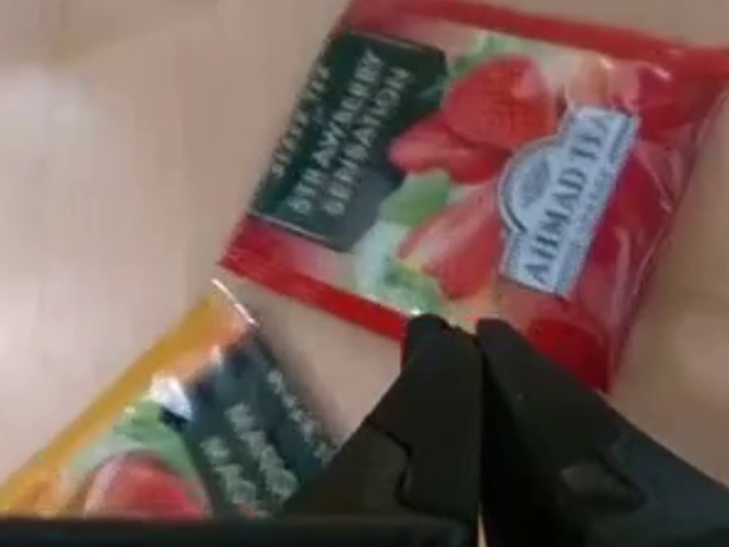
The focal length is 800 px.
The red tea sachet at (479, 199) to the spot at pixel (376, 168), how far?
a: 5 mm
b: 22 mm
c: 3 mm
d: 11 mm
Answer: b: 22 mm
Distance of the red tea sachet at (479, 199) from the lens?
a: 73 mm
b: 138 mm
Answer: b: 138 mm
distance camera the orange tea sachet at (185, 428)
a: 52 mm
b: 150 mm
c: 105 mm
d: 74 mm
Answer: b: 150 mm
How much more depth does the spot at pixel (411, 195) have than the spot at pixel (629, 305)?
a: 10 mm
b: 45 mm
c: 21 mm
Answer: c: 21 mm
What's the range from the camera to the spot at pixel (236, 408)?
a: 36 mm
b: 147 mm
c: 298 mm
d: 73 mm
Answer: b: 147 mm
Are the camera and the spot at pixel (254, 234) separated by more than 300 mm?
a: Yes
b: No
Answer: b: No
What's the camera depth reading for the spot at pixel (487, 94)?
a: 145 mm
b: 100 mm
Answer: a: 145 mm
Kindly provide the distance between the spot at pixel (254, 234) and the orange tea sachet at (185, 428).
a: 135 mm
b: 39 mm
c: 72 mm
Answer: b: 39 mm
